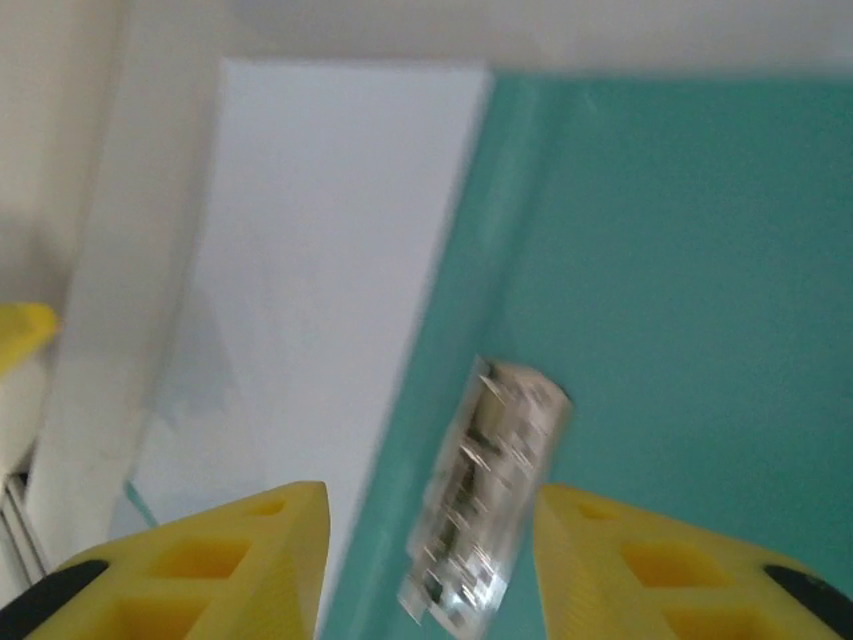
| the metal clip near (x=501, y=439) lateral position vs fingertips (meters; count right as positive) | 0.025 |
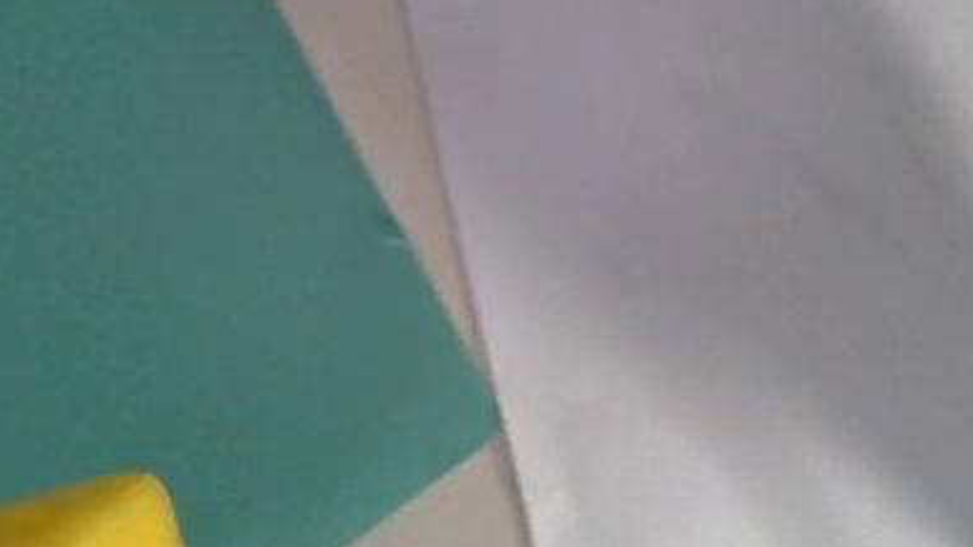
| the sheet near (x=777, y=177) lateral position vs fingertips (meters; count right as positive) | 0.047 |
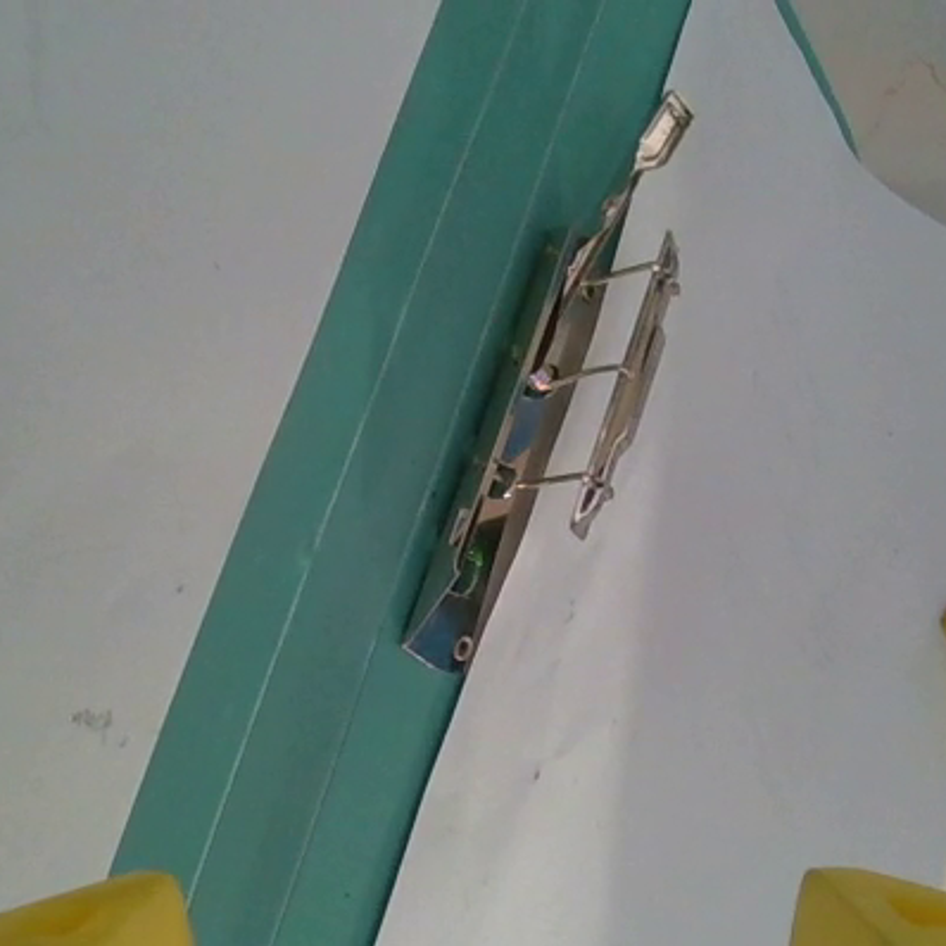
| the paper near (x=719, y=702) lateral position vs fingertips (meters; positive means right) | 0.079 |
